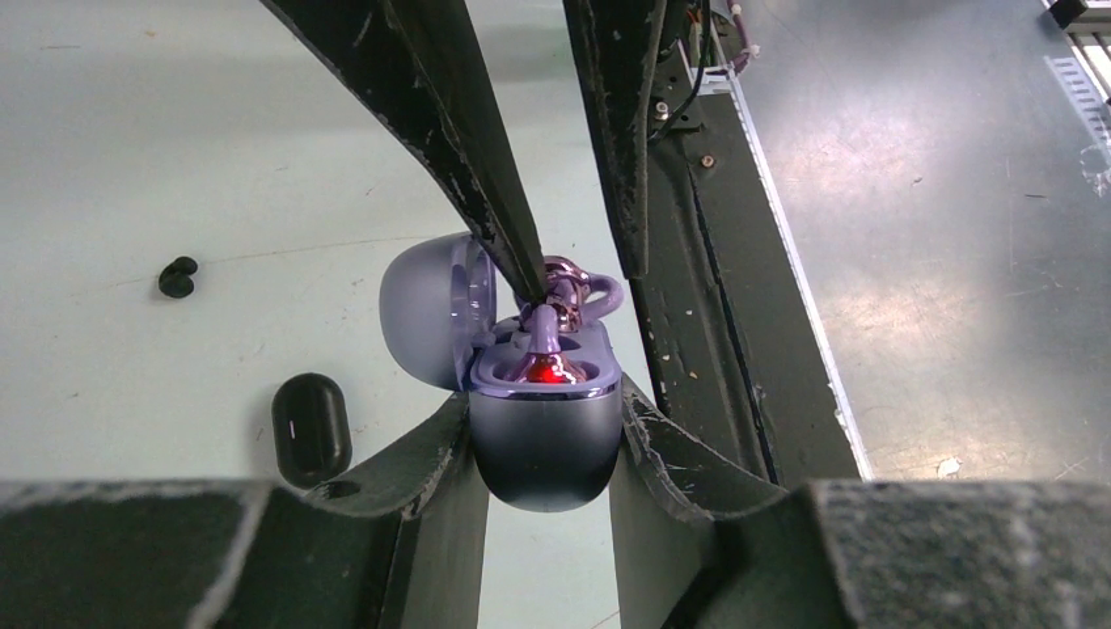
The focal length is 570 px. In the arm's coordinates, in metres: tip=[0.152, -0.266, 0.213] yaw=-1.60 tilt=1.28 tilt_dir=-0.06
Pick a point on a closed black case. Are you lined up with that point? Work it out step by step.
Closed black case: at (311, 429)
Going straight down, the gripper lands at: (553, 387)
Gap right in the picture: about -0.117 m
Gap up in the picture: about 0.025 m (as if seen from straight overhead; perspective puts the point's pixel below the landing spot)
Picture right, in the arm's axes = (cos(yaw), sin(yaw)) = (cos(-1.60), sin(-1.60)) = (-0.029, -1.000)
Picture up, in the arm's axes = (-sin(yaw), cos(yaw)) = (1.000, -0.029)
Move = gap right * picture right + gap up * picture up = -0.117 * (-0.029, -1.000) + 0.025 * (1.000, -0.029) = (0.028, 0.116) m
Goal = tip + move = (0.152, -0.266) + (0.028, 0.116) = (0.180, -0.150) m
Distance to move = sqrt(0.028^2 + 0.116^2) = 0.119 m
Lined up (within 0.02 m)? 0.119 >= 0.02, so no
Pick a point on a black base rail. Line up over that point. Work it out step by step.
Black base rail: at (714, 262)
Going straight down, the gripper lands at: (553, 387)
Gap right in the picture: about 0.139 m
Gap up in the picture: about 0.155 m
Picture right, in the arm's axes = (cos(yaw), sin(yaw)) = (cos(-1.60), sin(-1.60)) = (-0.029, -1.000)
Picture up, in the arm's axes = (-sin(yaw), cos(yaw)) = (1.000, -0.029)
Move = gap right * picture right + gap up * picture up = 0.139 * (-0.029, -1.000) + 0.155 * (1.000, -0.029) = (0.151, -0.143) m
Goal = tip + move = (0.152, -0.266) + (0.151, -0.143) = (0.303, -0.409) m
Distance to move = sqrt(0.151^2 + (-0.143)^2) = 0.208 m
Lined up already (within 0.02 m)? 0.208 >= 0.02, so no
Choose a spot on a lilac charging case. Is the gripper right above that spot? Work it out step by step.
Lilac charging case: at (544, 446)
Going straight down, the gripper lands at: (553, 387)
Gap right in the picture: about -0.006 m
Gap up in the picture: about -0.024 m
Picture right, in the arm's axes = (cos(yaw), sin(yaw)) = (cos(-1.60), sin(-1.60)) = (-0.029, -1.000)
Picture up, in the arm's axes = (-sin(yaw), cos(yaw)) = (1.000, -0.029)
Move = gap right * picture right + gap up * picture up = -0.006 * (-0.029, -1.000) + (-0.024) * (1.000, -0.029) = (-0.024, 0.007) m
Goal = tip + move = (0.152, -0.266) + (-0.024, 0.007) = (0.128, -0.259) m
Distance to move = sqrt((-0.024)^2 + 0.007^2) = 0.025 m
Lined up (within 0.02 m)? 0.025 >= 0.02, so no
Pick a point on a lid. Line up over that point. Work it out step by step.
Lid: at (422, 308)
Going straight down, the gripper lands at: (553, 387)
Gap right in the picture: about -0.027 m
Gap up in the picture: about -0.003 m
Picture right, in the arm's axes = (cos(yaw), sin(yaw)) = (cos(-1.60), sin(-1.60)) = (-0.029, -1.000)
Picture up, in the arm's axes = (-sin(yaw), cos(yaw)) = (1.000, -0.029)
Move = gap right * picture right + gap up * picture up = -0.027 * (-0.029, -1.000) + (-0.003) * (1.000, -0.029) = (-0.002, 0.027) m
Goal = tip + move = (0.152, -0.266) + (-0.002, 0.027) = (0.150, -0.239) m
Distance to move = sqrt((-0.002)^2 + 0.027^2) = 0.027 m
Lined up already (within 0.02 m)? 0.027 >= 0.02, so no
